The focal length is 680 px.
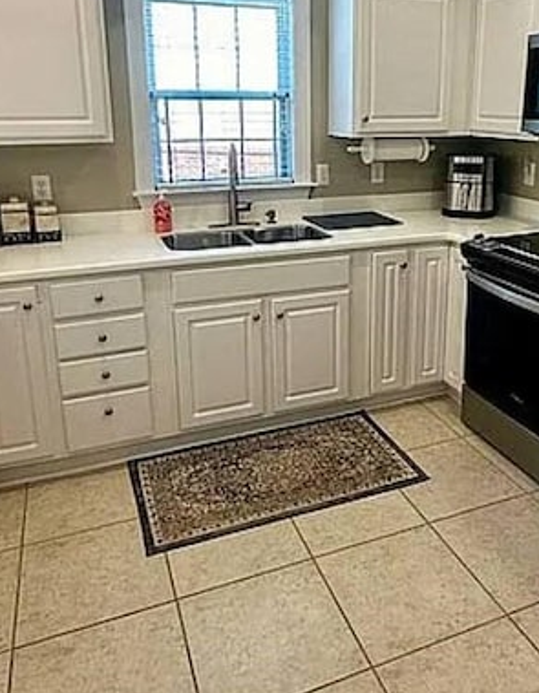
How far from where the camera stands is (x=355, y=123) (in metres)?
3.21

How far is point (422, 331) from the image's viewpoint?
130 inches

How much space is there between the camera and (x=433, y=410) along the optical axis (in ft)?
11.2

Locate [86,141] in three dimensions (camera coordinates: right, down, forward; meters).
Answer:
(-0.77, -0.88, 2.90)

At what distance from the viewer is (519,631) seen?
2077 millimetres

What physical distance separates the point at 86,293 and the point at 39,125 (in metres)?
0.73

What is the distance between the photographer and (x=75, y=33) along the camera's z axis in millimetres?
2714

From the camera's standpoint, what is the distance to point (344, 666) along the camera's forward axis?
2.01 metres

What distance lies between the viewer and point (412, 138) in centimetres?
346

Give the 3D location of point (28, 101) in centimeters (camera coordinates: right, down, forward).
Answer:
(-96, -100, 275)

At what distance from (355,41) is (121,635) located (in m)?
2.62

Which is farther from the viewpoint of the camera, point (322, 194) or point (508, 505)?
point (322, 194)

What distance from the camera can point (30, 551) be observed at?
2.59 m

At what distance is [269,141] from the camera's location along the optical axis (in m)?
3.47

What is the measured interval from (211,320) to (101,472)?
80 centimetres

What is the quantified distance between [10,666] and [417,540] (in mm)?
1339

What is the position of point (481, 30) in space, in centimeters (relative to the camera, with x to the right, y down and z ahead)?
(106, -159, 315)

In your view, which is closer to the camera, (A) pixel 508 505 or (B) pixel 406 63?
(A) pixel 508 505

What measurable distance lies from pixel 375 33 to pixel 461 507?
2.18m

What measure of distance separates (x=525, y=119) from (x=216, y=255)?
1453 mm

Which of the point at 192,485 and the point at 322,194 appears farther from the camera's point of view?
the point at 322,194
